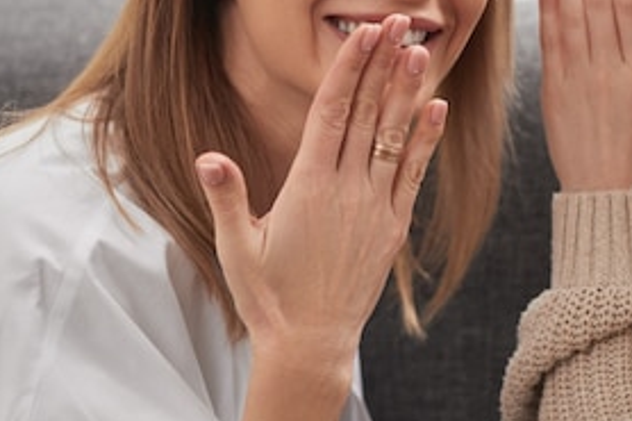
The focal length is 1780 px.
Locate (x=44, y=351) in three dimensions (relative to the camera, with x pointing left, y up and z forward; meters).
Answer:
(0.19, -0.10, 1.26)

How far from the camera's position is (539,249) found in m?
1.69

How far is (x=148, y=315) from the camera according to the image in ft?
4.29

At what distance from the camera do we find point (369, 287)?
4.11 feet

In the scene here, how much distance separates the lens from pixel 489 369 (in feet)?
5.60

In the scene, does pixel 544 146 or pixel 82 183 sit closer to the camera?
pixel 82 183

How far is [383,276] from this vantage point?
1.26 metres

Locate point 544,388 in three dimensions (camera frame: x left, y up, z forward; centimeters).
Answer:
(-18, -14, 143)

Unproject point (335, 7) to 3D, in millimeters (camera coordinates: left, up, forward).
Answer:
(-15, 155, 1364)

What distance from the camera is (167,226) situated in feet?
4.41

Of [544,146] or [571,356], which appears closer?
[571,356]

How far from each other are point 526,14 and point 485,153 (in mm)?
276

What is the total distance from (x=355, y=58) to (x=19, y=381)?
32cm

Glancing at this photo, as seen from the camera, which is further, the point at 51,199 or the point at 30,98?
the point at 30,98

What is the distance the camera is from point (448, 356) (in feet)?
5.60

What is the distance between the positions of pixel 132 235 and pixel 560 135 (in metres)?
0.41

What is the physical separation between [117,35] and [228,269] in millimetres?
337

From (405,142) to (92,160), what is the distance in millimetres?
251

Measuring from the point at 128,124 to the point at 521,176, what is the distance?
1.49 ft

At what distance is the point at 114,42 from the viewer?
1.49 m

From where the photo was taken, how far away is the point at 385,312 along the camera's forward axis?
1706mm
